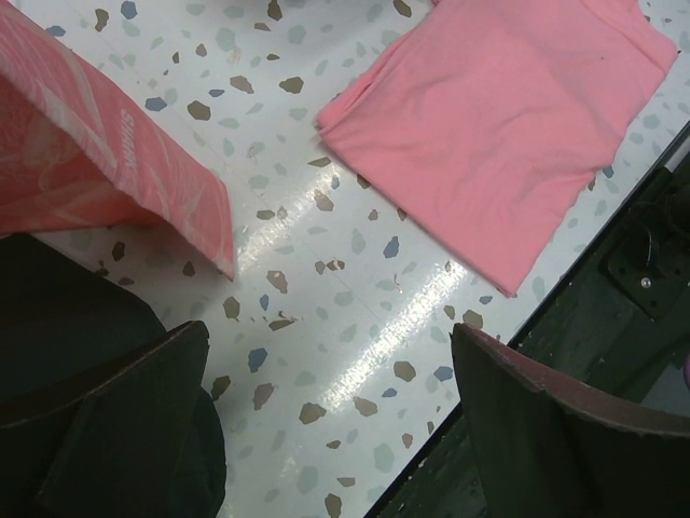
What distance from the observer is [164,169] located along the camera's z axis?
0.605ft

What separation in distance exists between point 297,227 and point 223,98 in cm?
11.9

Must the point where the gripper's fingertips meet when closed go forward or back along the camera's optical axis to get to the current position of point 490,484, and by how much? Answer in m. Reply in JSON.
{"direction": "back", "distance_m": 0.040}

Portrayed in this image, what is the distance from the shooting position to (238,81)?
1.109 ft

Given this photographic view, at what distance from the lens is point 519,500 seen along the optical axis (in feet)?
0.30

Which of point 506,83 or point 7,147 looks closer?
point 7,147

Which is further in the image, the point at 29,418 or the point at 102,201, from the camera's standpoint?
the point at 102,201

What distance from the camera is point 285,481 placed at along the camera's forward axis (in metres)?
0.30

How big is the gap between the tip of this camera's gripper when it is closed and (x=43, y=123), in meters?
0.13

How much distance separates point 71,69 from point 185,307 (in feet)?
0.67

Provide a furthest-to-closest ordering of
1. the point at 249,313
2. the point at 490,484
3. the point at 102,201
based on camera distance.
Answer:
1. the point at 249,313
2. the point at 102,201
3. the point at 490,484

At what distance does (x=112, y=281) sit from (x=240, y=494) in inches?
6.99

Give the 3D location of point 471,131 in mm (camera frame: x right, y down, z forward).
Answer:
(102, -111, 355)

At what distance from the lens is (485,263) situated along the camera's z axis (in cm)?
34.7

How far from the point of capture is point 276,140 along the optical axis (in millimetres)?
336

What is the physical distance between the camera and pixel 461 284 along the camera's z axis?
346 mm

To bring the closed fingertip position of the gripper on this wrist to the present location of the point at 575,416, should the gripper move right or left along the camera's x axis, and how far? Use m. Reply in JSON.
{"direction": "right", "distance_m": 0.046}

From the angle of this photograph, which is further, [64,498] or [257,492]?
[257,492]

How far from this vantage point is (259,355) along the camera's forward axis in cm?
31.0

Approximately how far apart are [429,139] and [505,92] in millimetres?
85

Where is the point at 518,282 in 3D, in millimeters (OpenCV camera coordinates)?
(139, 16, 351)

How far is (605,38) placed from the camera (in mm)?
391

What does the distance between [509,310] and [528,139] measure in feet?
0.49

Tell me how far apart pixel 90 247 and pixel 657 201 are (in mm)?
480

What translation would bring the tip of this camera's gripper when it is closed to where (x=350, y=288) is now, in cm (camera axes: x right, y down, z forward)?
(0.7, -0.4, 18.1)

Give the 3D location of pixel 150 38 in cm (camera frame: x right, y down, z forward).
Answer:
(-16.0, -17.8, 33.1)

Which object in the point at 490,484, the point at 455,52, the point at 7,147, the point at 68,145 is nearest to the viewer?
the point at 490,484
